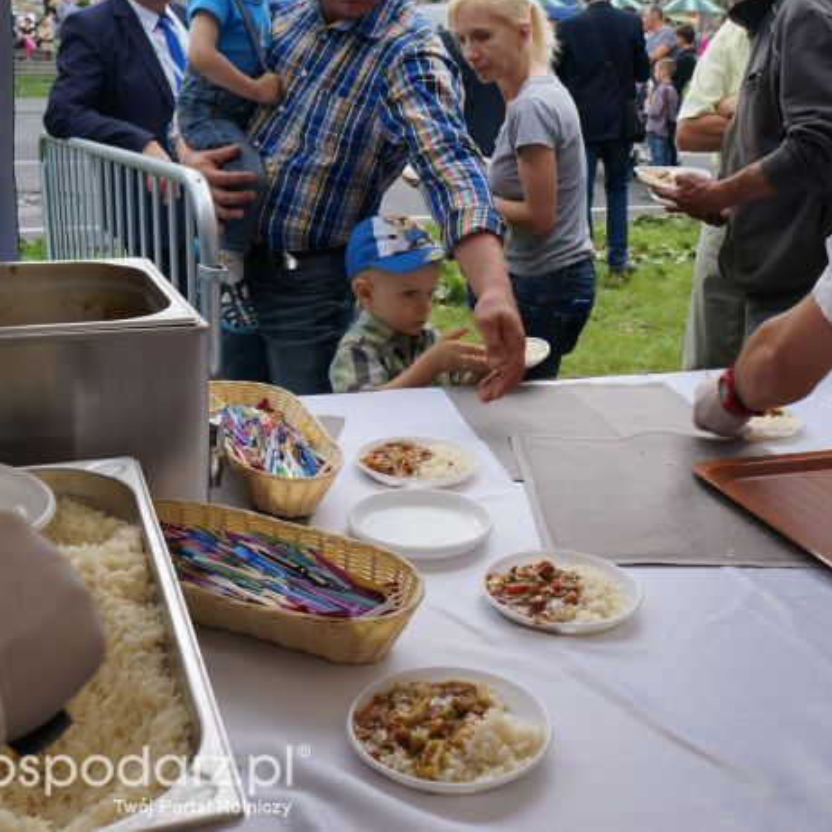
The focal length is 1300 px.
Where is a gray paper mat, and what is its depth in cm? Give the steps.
Position in the image: (643, 502)
Opposite edges: (520, 466), (813, 560)
Size in pixels = √((813 − 520)² + (560 − 466)²) = 308 px
Real size ≈ 41.3 cm
Distance = focal length × real size ÷ size in pixels = 1300 × 41.3 ÷ 308 = 174.3 cm
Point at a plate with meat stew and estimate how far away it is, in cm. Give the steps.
Position in the image: (448, 730)
Opposite edges: (347, 724), (549, 735)
Size in pixels = √((549 − 347)² + (735 − 724)²) = 202 px
Real size ≈ 19.1 cm
Distance = focal length × real size ÷ size in pixels = 1300 × 19.1 ÷ 202 = 122.9 cm
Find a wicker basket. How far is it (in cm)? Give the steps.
Position in the image: (298, 625)
Opposite edges: (161, 520), (406, 621)
Size in pixels = √((406 − 161)² + (621 − 520)²) = 265 px
Real size ≈ 27.2 cm
Distance = focal length × real size ÷ size in pixels = 1300 × 27.2 ÷ 265 = 133.4 cm
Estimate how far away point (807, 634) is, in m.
1.450
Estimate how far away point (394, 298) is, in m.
2.242
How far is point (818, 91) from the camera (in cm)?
248.4
